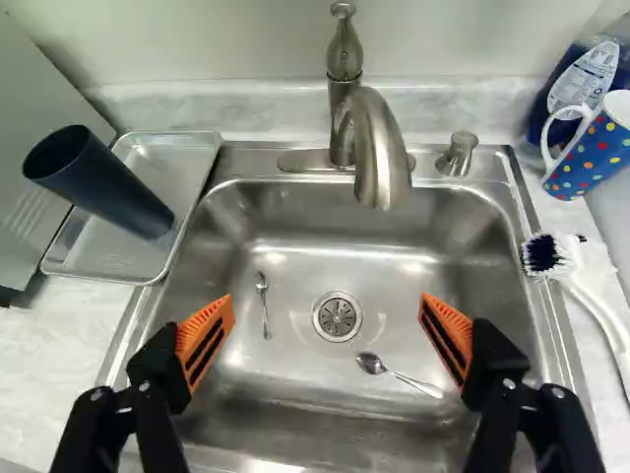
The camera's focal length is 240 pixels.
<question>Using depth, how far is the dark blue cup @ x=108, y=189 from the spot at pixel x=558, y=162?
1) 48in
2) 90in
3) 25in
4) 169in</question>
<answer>3) 25in</answer>
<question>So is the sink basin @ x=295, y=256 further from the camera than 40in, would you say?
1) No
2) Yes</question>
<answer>1) No</answer>
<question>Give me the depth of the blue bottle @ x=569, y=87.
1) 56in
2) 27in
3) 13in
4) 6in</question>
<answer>3) 13in</answer>
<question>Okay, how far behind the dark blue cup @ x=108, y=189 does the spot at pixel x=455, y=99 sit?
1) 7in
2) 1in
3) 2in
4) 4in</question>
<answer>4) 4in</answer>
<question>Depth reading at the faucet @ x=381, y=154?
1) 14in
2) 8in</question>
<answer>2) 8in</answer>
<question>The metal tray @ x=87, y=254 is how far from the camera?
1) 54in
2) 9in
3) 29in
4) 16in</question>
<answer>4) 16in</answer>
